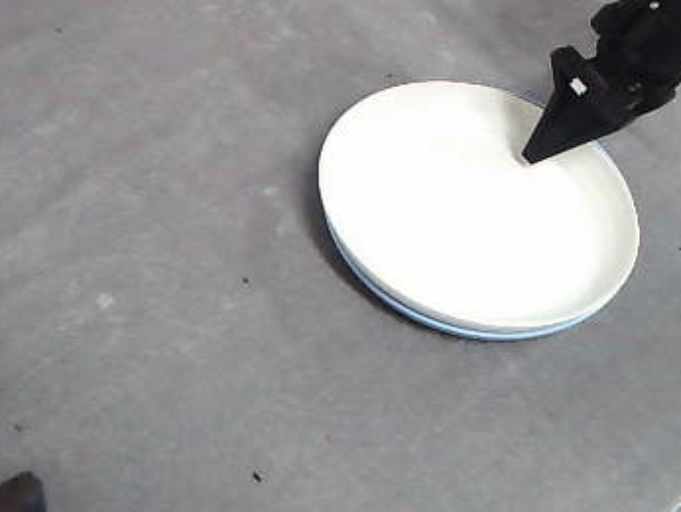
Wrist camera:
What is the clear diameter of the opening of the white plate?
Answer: About 18 centimetres.
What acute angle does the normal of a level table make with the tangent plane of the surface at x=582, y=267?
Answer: About 81 degrees.
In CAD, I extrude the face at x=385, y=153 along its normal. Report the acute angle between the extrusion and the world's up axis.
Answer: About 15 degrees.
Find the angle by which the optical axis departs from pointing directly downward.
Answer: About 36 degrees.
